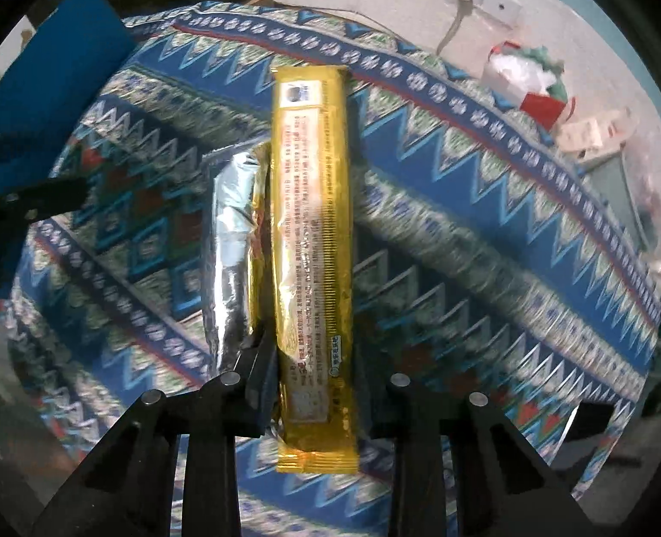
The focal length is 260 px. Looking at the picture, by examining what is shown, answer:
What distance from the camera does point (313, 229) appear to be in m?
0.105

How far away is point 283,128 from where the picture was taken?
0.105 meters

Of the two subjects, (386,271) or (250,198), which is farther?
(386,271)

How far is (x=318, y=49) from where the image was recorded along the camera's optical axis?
0.129 meters

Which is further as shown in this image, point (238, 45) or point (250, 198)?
point (238, 45)

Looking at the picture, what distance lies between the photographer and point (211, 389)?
0.069 meters

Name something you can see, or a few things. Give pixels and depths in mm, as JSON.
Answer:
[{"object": "long gold snack packet", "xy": [310, 226], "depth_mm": 105}, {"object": "silver packet", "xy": [229, 261], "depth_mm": 109}]

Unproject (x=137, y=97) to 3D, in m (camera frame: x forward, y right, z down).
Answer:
(0.126, -0.142, -0.128)

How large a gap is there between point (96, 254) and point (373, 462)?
22.5 cm

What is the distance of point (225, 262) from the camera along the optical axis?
0.109m

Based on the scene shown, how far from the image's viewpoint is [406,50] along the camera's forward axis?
121 millimetres

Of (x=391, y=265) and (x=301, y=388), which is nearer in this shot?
(x=301, y=388)

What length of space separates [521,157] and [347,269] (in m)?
0.133

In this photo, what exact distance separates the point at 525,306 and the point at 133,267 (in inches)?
9.76

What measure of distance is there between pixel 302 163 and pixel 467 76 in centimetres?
13.1

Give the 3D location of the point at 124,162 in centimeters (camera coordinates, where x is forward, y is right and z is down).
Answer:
(12.9, -14.0, -7.3)

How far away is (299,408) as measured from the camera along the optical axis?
4.08 inches

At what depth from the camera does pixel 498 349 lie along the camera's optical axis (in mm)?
133
